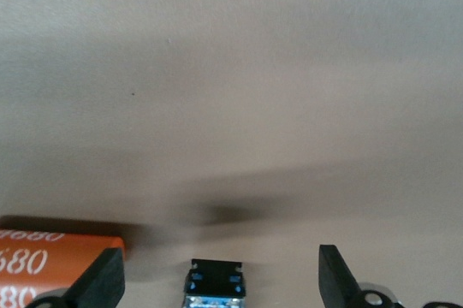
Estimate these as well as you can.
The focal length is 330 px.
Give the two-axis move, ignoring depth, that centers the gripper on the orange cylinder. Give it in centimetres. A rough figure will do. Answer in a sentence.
Relative to where the gripper currently aims, the orange cylinder lies 11 centimeters left and 1 centimeter down.

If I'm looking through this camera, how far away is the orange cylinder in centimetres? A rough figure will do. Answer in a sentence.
Looking through the camera, the orange cylinder is about 17 centimeters away.

